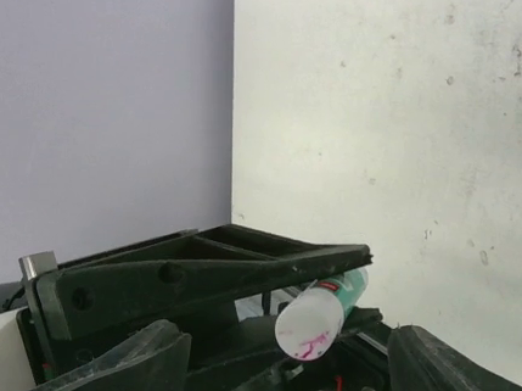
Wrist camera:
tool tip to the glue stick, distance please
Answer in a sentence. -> Measured at the fingertips, my distance to the glue stick is 28 mm.
